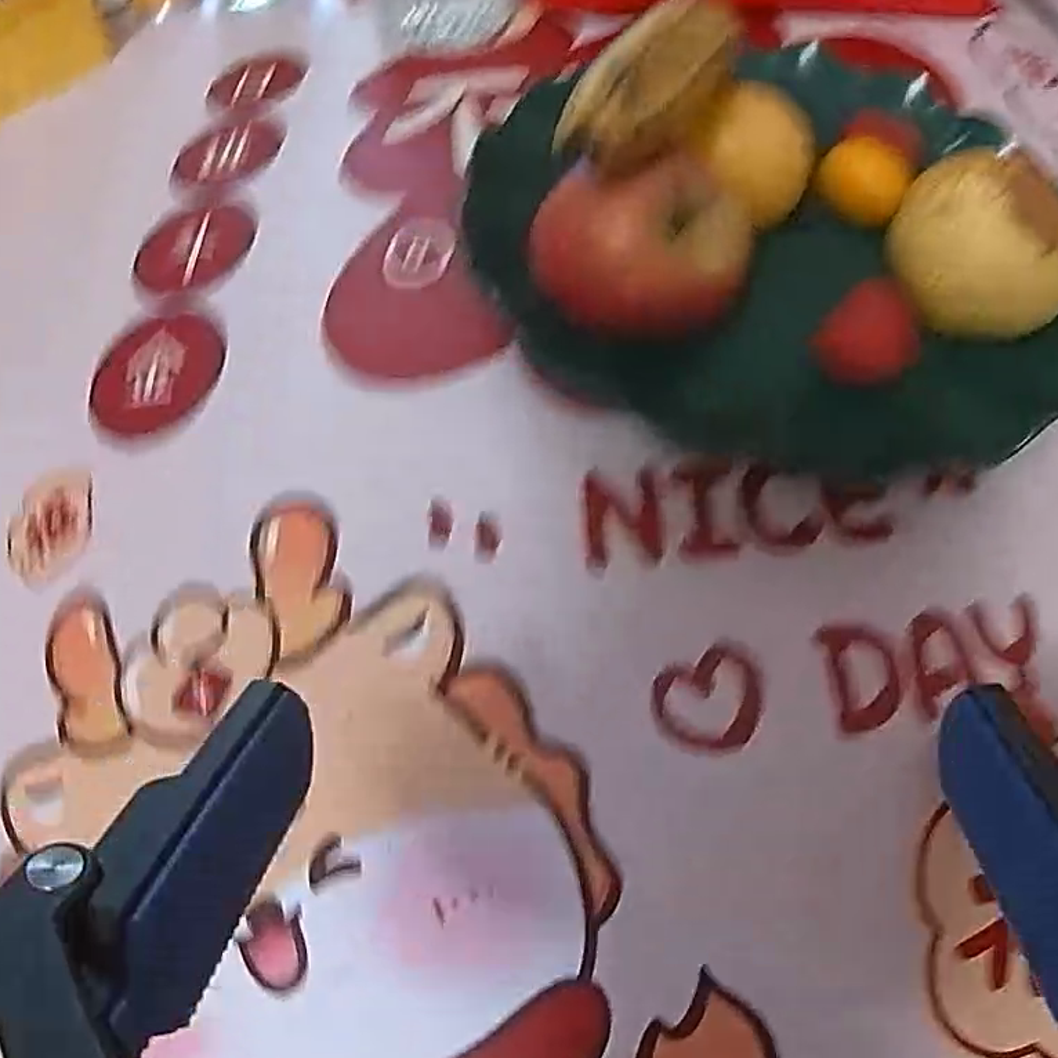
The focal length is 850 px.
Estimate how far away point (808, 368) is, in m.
0.272
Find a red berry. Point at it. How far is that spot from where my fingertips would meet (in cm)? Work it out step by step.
Where the fingertips would meet: pixel (613, 685), depth ≈ 13.1 cm
Red berry: pixel (869, 341), depth ≈ 24.7 cm
Forward = object depth - fingertip depth = 24.7 - 13.1 = 11.6 cm
Right of the fingertips ≈ 7.7 cm
Down from the fingertips ≈ -7.2 cm
Total distance = √(forward² + right² + down²) = √(11.6² + 7.7² + (-7.2)²) = 15.7 cm
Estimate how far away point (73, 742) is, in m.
0.197
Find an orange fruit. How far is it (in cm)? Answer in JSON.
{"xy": [862, 178], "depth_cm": 29.4}
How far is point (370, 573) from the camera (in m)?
0.232
